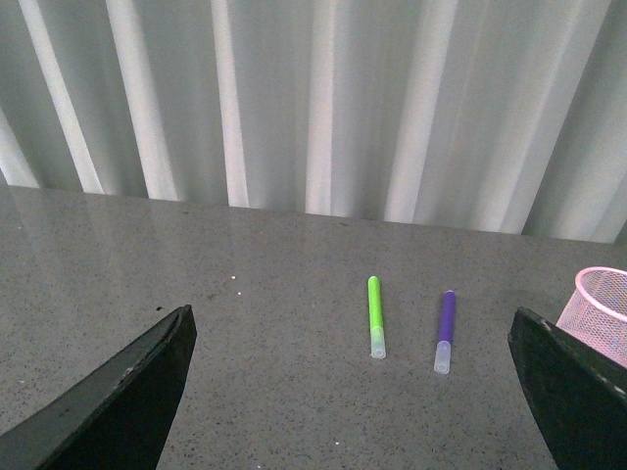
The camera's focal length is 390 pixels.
What's the depth of pixel 212,293 in this frame, in inches? Round it.

Maybe 20 in.

Locate the purple pen with one point.

446,330

Quick one: depth of pixel 177,171, in inches? Round it.

Around 28 in.

